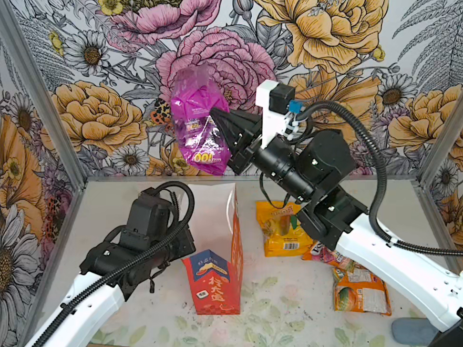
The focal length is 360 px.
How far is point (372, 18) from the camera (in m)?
0.885
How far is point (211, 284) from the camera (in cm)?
82.6
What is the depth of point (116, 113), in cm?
108.3
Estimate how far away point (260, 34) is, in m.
0.909
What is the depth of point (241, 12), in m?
0.874
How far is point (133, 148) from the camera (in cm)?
118.2
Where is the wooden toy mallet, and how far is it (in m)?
(92, 346), 0.874 m
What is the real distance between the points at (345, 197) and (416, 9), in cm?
61.6
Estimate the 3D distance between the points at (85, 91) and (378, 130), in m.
0.883
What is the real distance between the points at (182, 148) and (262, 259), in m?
0.530
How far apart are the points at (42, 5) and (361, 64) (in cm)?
80.4
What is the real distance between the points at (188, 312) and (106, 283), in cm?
46.8
